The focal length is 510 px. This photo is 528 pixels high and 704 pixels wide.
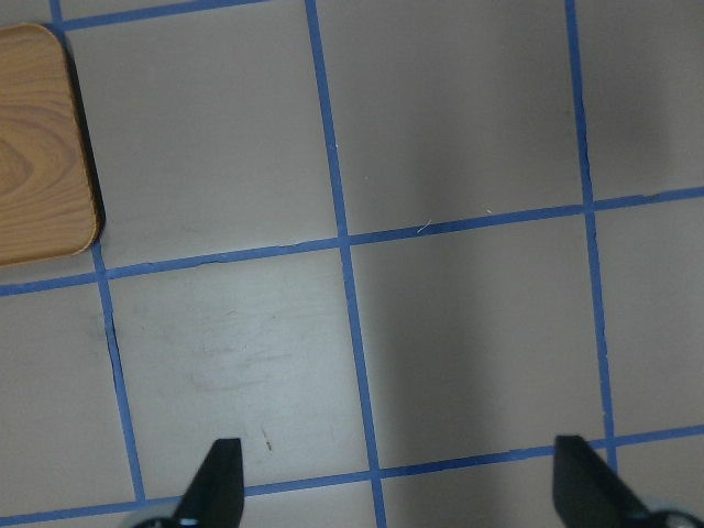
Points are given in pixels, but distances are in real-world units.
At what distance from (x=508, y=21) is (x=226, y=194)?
0.32 metres

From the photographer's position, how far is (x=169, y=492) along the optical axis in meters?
0.52

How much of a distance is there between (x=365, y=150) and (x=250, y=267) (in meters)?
0.16

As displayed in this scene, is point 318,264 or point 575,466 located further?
point 318,264

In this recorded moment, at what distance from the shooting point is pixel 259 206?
49.4 centimetres

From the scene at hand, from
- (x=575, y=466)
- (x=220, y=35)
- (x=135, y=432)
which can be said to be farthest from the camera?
(x=135, y=432)

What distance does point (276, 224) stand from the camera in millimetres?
496

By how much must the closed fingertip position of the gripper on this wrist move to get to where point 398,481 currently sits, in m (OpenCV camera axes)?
(0.031, 0.163, 0.356)

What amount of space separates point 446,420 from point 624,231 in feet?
0.84

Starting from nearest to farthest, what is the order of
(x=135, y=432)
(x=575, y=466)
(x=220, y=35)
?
(x=575, y=466) < (x=220, y=35) < (x=135, y=432)

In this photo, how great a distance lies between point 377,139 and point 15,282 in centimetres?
38.2

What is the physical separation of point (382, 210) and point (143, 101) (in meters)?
0.25

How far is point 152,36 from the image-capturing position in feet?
1.58

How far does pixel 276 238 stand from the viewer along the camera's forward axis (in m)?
0.50

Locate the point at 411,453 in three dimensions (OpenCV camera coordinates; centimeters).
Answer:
(5.6, 19.3, 51.5)

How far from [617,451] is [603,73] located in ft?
1.23

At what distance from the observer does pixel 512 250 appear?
1.631 feet

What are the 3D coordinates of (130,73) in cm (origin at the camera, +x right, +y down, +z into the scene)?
(-21.6, -18.1, 48.3)

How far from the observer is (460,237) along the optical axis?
49.6 centimetres

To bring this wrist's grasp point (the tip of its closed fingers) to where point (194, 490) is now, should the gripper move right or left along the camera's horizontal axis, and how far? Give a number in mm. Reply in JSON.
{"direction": "left", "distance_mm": 49}

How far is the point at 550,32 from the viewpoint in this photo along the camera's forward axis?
0.48 metres

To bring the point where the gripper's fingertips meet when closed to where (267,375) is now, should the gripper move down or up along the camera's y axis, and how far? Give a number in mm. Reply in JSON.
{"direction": "down", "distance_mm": 54}

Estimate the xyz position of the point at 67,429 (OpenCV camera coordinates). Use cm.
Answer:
(-29.2, 16.8, 51.3)

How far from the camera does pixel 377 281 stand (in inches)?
19.68

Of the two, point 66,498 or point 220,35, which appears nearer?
point 220,35

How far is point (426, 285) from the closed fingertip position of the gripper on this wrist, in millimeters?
346
